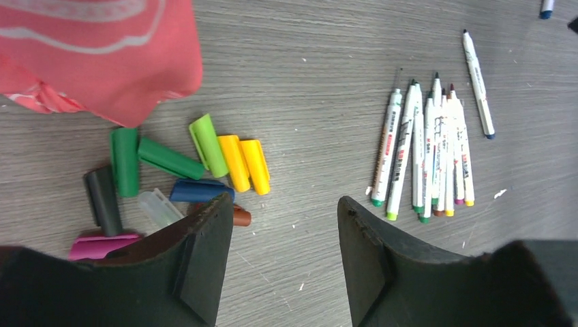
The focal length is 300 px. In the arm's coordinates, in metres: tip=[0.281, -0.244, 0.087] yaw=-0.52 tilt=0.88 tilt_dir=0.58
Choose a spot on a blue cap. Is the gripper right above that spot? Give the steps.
Blue cap: at (193, 191)
Where the gripper would land: (241, 182)
Error right in the picture ≈ -0.032 m
Error up in the picture ≈ -0.003 m
Picture right, in the arm's axes = (cos(yaw), sin(yaw)) = (cos(-0.52), sin(-0.52)) = (0.868, -0.497)
Picture up, in the arm's axes = (-sin(yaw), cos(yaw)) = (0.497, 0.868)
Move = error right · picture right + error up · picture up = -0.032 · (0.868, -0.497) + (-0.003) · (0.497, 0.868) = (-0.029, 0.013) m
New position = tip + move = (0.281, -0.244) + (-0.029, 0.013) = (0.252, -0.231) m
Distance to move = √((-0.029)² + 0.013²) = 0.032 m
Lined up (within 0.02 m)? 0.032 ≥ 0.02, so no
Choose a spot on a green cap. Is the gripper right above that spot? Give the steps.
Green cap: at (201, 129)
Where the gripper would land: (241, 182)
Error right in the picture ≈ -0.026 m
Error up in the picture ≈ 0.036 m
Picture right, in the arm's axes = (cos(yaw), sin(yaw)) = (cos(-0.52), sin(-0.52)) = (0.868, -0.497)
Picture up, in the arm's axes = (-sin(yaw), cos(yaw)) = (0.497, 0.868)
Move = error right · picture right + error up · picture up = -0.026 · (0.868, -0.497) + 0.036 · (0.497, 0.868) = (-0.005, 0.044) m
New position = tip + move = (0.281, -0.244) + (-0.005, 0.044) = (0.276, -0.200) m
Distance to move = √((-0.005)² + 0.044²) = 0.044 m
Lined up (within 0.02 m)? 0.044 ≥ 0.02, so no
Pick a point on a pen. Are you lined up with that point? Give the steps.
Pen: at (478, 85)
Where the gripper would land: (241, 182)
Error right in the picture ≈ 0.267 m
Error up in the picture ≈ 0.086 m
Picture right, in the arm's axes = (cos(yaw), sin(yaw)) = (cos(-0.52), sin(-0.52)) = (0.868, -0.497)
Picture up, in the arm's axes = (-sin(yaw), cos(yaw)) = (0.497, 0.868)
Move = error right · picture right + error up · picture up = 0.267 · (0.868, -0.497) + 0.086 · (0.497, 0.868) = (0.274, -0.058) m
New position = tip + move = (0.281, -0.244) + (0.274, -0.058) = (0.555, -0.302) m
Distance to move = √(0.274² + (-0.058)²) = 0.280 m
Lined up (within 0.02 m)? 0.280 ≥ 0.02, so no
